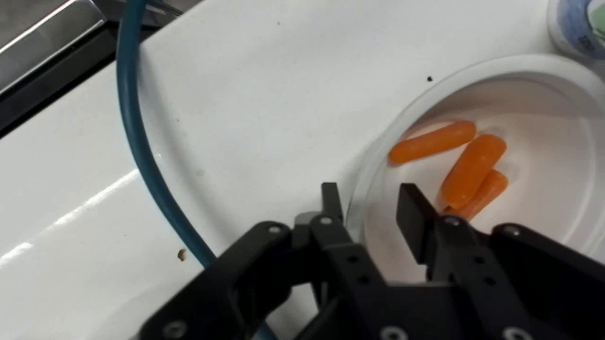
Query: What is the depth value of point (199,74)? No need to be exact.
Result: About 17 centimeters.
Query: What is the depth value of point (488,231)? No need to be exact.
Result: About 23 centimeters.
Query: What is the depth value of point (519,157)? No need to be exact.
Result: About 21 centimeters.
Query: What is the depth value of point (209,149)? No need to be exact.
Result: About 19 centimeters.
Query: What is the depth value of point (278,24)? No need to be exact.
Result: About 17 centimeters.
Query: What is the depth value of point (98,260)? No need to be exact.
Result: About 20 centimeters.
